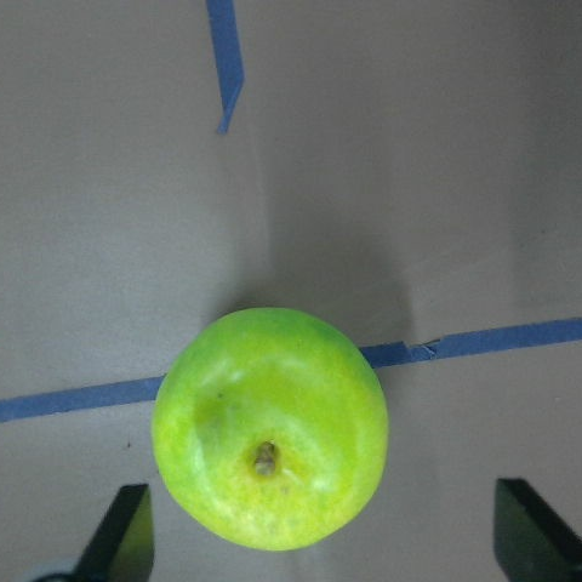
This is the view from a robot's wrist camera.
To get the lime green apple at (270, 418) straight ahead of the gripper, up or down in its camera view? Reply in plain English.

For the fingers to point right at the lime green apple at (270, 418), the wrist-cam view says move up.

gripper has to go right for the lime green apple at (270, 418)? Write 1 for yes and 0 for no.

0

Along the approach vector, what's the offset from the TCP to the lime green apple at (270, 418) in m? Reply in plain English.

To be level with the lime green apple at (270, 418), the gripper must still advance 0.020 m.

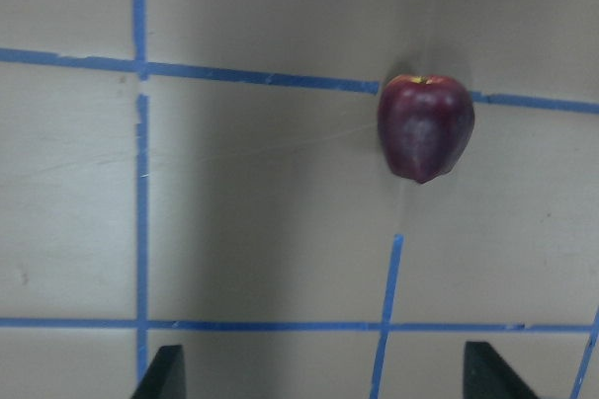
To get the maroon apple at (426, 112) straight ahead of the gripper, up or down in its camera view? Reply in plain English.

For the fingers to point right at the maroon apple at (426, 112), the wrist-cam view says move up.

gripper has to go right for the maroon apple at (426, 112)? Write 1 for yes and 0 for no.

1

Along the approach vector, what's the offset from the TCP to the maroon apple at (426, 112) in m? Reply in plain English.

To be level with the maroon apple at (426, 112), the gripper must still advance 0.198 m.

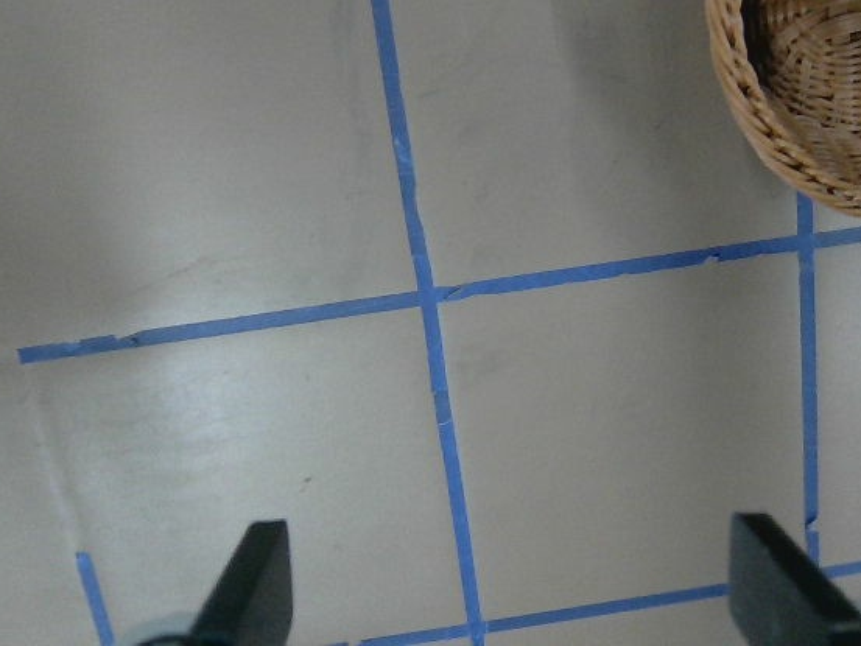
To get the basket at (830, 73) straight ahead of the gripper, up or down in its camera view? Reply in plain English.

For the fingers to point right at the basket at (830, 73), the wrist-cam view says move up.

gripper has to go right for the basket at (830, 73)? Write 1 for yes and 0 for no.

1

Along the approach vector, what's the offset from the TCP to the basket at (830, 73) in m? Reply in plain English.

To be level with the basket at (830, 73), the gripper must still advance 0.276 m.

